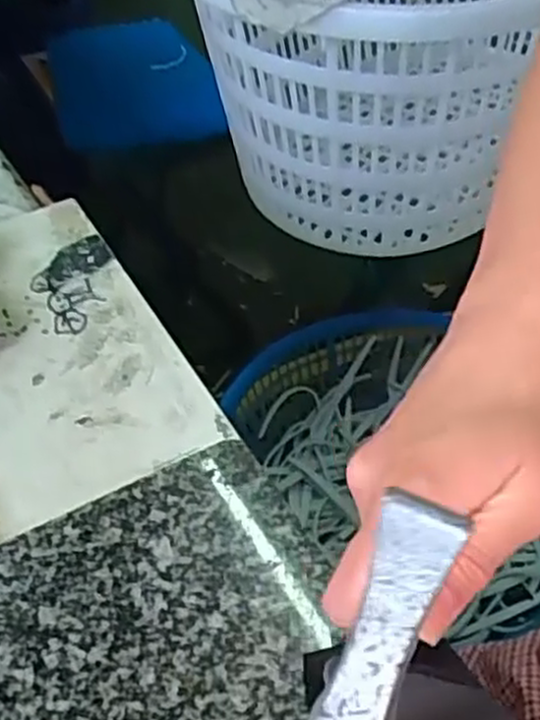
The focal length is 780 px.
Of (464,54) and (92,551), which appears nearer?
(92,551)

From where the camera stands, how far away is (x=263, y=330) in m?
1.597

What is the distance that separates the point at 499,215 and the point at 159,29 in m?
1.115

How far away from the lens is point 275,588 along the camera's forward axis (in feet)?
1.057

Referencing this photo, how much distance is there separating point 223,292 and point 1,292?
1124 millimetres

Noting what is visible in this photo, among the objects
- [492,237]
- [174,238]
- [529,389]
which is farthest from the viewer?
[174,238]

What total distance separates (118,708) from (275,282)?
140.2 centimetres

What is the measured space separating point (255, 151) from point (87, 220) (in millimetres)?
408

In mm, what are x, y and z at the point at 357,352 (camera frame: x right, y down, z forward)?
(126, -10, 1126)

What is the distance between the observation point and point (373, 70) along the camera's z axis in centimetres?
69.7

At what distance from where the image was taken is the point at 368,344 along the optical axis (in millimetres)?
1132

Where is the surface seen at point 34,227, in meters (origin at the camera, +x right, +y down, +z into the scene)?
(-0.154, -0.087, 0.517)

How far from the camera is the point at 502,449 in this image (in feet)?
0.821

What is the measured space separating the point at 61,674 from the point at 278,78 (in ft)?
2.032

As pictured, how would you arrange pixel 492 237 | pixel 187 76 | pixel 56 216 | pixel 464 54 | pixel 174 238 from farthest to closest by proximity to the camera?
1. pixel 174 238
2. pixel 187 76
3. pixel 464 54
4. pixel 56 216
5. pixel 492 237

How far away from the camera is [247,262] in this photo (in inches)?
65.81

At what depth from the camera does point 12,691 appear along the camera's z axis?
296mm

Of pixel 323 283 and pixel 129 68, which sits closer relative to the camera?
pixel 129 68

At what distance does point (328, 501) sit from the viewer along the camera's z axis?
3.313 feet

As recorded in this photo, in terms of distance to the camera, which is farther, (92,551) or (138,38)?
(138,38)

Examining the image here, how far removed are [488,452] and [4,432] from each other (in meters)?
0.259

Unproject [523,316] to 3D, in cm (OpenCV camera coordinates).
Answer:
(9.0, -1.5, 27.7)

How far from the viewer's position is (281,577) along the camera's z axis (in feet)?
1.070
